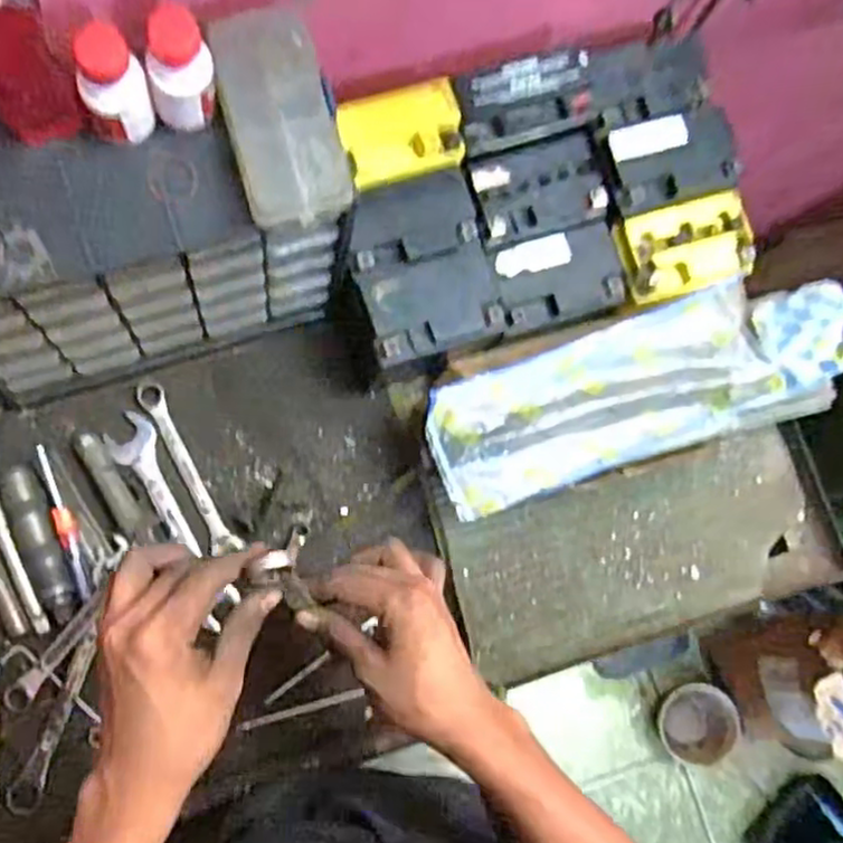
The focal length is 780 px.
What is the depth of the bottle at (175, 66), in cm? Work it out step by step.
Endpoints: (170, 0), (186, 132)
Physical span: about 8.0 cm
Span in pixels = sqrt((186 - 170)^2 + (132 - 0)^2) = 133 px
Distance from the camera = focal length * physical span / span in pixels = 780 * 8.0 / 133 = 46.9 cm
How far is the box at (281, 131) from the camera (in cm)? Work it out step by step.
Endpoints: (249, 9), (310, 225)
Physical span: about 14.2 cm
Span in pixels = sqrt((310 - 249)^2 + (225 - 9)^2) = 224 px
Distance from the camera = focal length * physical span / span in pixels = 780 * 14.2 / 224 = 49.4 cm
